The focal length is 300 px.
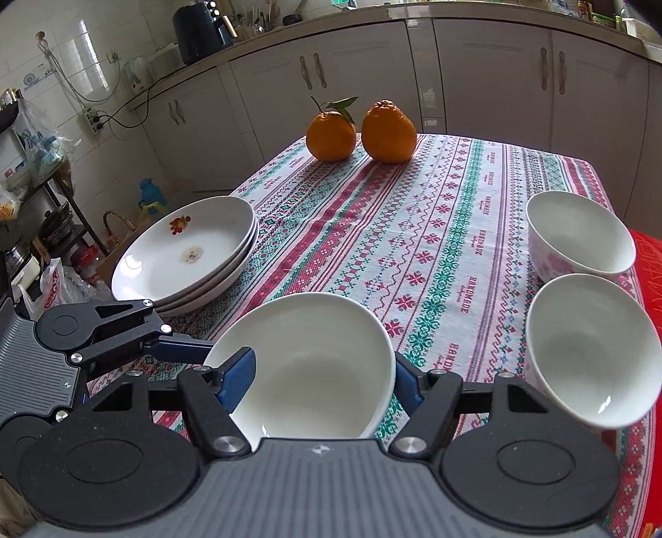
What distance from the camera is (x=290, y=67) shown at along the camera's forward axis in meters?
0.948

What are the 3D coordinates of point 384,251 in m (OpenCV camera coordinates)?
(0.061, -0.031, 0.291)

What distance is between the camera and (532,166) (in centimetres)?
35.1

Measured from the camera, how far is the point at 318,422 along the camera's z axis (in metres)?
0.147

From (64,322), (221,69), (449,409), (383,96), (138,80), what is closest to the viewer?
(449,409)

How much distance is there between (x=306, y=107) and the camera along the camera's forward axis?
106.8cm

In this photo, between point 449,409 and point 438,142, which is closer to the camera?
point 449,409

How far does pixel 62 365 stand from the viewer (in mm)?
119

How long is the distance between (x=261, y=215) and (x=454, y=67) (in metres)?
0.839

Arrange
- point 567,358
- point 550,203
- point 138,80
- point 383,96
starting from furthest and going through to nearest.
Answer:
point 138,80 → point 383,96 → point 550,203 → point 567,358

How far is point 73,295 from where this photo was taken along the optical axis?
3.058 ft

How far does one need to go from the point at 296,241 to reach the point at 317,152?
19.8cm

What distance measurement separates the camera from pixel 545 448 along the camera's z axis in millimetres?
45

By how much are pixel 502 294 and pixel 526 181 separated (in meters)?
0.213

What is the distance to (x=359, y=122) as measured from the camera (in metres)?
1.029

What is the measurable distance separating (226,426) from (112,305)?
15.9 centimetres

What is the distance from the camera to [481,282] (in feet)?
0.781

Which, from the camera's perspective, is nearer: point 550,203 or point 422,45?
point 550,203

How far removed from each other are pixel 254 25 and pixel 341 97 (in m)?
0.741

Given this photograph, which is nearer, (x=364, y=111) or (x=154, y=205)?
(x=364, y=111)

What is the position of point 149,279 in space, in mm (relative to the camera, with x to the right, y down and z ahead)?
(-201, -5, 325)

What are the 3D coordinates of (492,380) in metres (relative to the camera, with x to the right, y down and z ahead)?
(0.115, 0.064, 0.176)

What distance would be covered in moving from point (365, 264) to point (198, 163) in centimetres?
161.6
